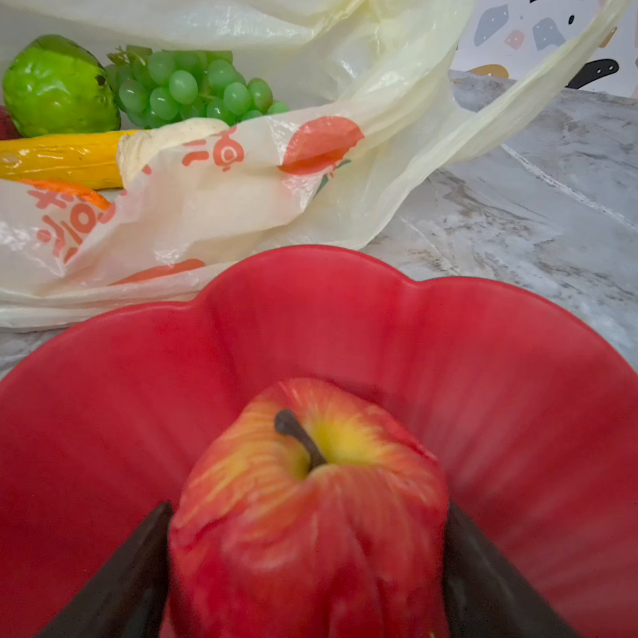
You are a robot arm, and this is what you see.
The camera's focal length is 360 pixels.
Is it untrue that the green fruit at (57, 92) is not left of the red apple at (308, 545)?
Yes.

Which side of the red apple at (308, 545), right or left, should a spoon go if it must sit between the red apple at (308, 545) and the green fruit at (57, 92) in the picture?
Left.

